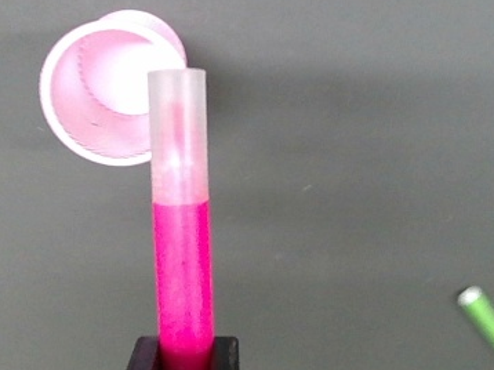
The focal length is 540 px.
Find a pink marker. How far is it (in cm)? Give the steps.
Position in the image: (180, 163)
Edges: (158, 292), (212, 291)
Size in pixels = √((212 - 158)² + (292 - 291)²) = 54 px
True size ≈ 1.5 cm
Depth = focal length · true size / size in pixels = 540 · 1.5 / 54 = 15.0 cm
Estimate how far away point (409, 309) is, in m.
0.523
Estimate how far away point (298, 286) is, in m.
0.504
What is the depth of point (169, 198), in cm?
14.2
